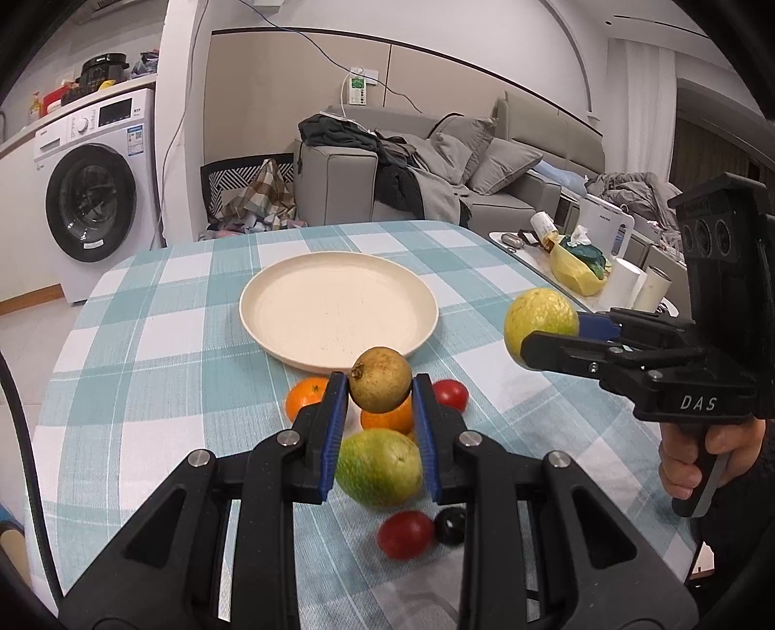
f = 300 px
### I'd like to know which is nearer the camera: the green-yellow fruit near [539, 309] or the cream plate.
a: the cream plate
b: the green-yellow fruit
b

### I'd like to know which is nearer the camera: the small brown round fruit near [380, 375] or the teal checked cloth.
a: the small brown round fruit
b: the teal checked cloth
a

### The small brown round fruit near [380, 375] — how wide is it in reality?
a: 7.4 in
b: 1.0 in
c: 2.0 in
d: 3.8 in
b

